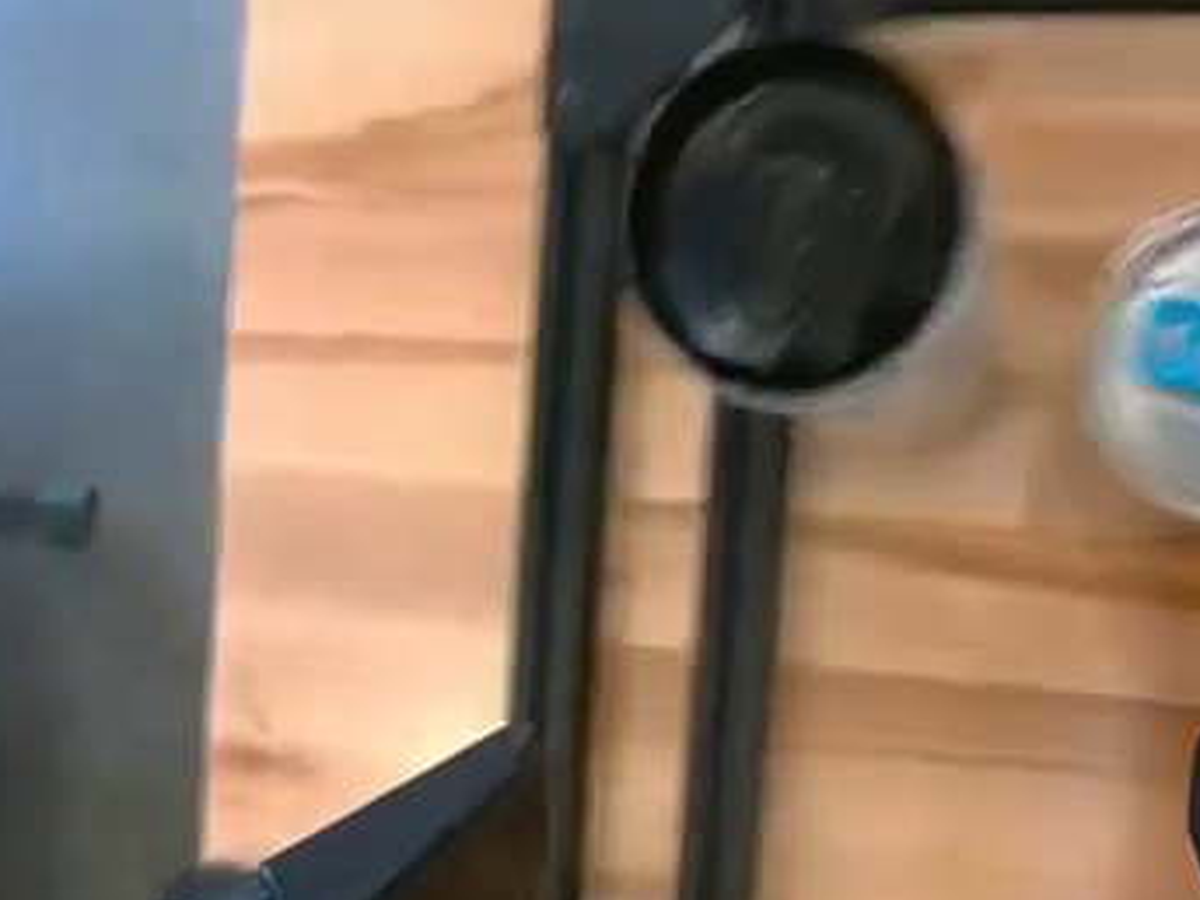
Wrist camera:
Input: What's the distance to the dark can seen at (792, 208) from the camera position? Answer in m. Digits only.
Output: 0.170
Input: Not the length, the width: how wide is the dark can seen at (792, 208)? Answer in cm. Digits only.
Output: 5.2
